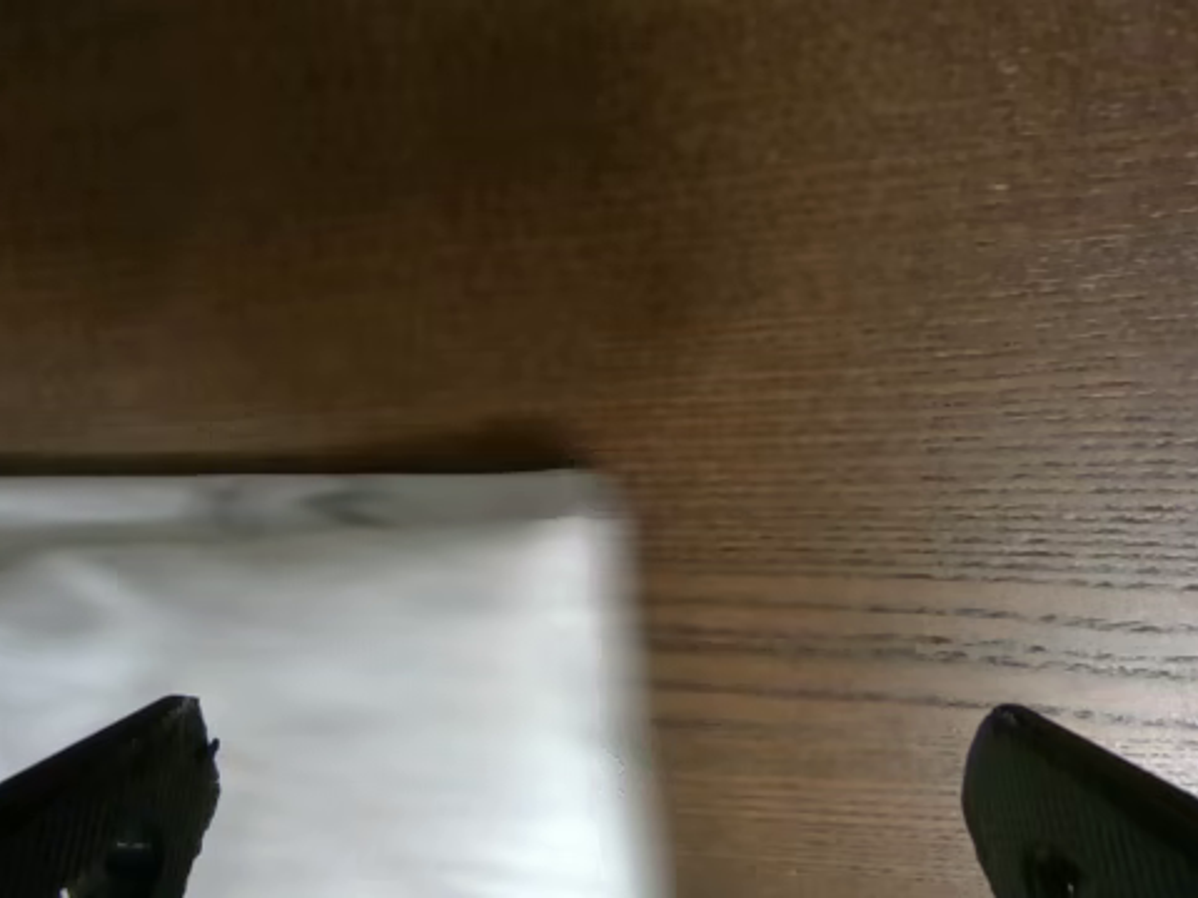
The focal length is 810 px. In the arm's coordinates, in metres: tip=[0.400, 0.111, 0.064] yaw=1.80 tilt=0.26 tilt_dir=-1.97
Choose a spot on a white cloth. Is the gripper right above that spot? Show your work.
White cloth: pixel (383, 614)
Spot straight below the gripper: (667, 521)
Gap right in the picture ≈ -0.065 m
Gap up in the picture ≈ -0.029 m
Picture right, in the arm's axes = (cos(yaw), sin(yaw)) = (cos(1.80), sin(1.80)) = (-0.227, 0.974)
Picture up, in the arm's axes = (-sin(yaw), cos(yaw)) = (-0.974, -0.227)
Move = gap right × picture right + gap up × picture up = -0.065 × (-0.227, 0.974) + (-0.029) × (-0.974, -0.227) = (0.043, -0.057) m
Target = tip + move = (0.400, 0.111) + (0.043, -0.057) = (0.443, 0.054) m
Distance to move = √(0.043² + (-0.057)²) = 0.071 m
Lined up (within 0.02 m)? 0.071 ≥ 0.02, so no
